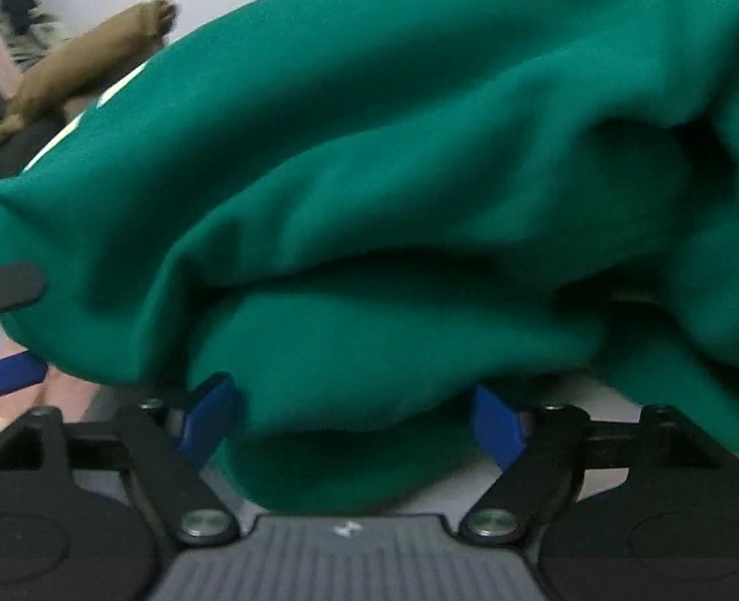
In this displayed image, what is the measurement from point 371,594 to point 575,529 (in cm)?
2.7

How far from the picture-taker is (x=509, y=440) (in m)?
0.098

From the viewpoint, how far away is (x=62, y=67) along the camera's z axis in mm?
549

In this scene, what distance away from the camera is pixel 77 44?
55.0 centimetres

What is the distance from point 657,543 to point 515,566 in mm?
19

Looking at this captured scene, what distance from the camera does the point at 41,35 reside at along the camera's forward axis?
1560mm

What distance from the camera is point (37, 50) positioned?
1540 mm

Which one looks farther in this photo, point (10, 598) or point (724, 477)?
point (724, 477)

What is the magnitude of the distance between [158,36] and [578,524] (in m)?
0.753

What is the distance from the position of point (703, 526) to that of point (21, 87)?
0.827 metres

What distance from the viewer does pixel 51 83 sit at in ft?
1.806

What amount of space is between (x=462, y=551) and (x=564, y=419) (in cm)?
4.6

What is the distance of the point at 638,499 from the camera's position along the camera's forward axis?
58 mm

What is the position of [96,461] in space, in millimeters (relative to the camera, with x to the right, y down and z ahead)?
(-50, 31, 78)

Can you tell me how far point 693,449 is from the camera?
2.87 inches

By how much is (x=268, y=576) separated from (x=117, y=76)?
73.8 centimetres

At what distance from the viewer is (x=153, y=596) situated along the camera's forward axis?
0.044 meters

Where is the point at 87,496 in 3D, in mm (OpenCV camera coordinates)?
(-39, 28, 57)

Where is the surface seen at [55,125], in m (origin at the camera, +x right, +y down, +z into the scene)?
(-0.485, -0.263, 0.608)
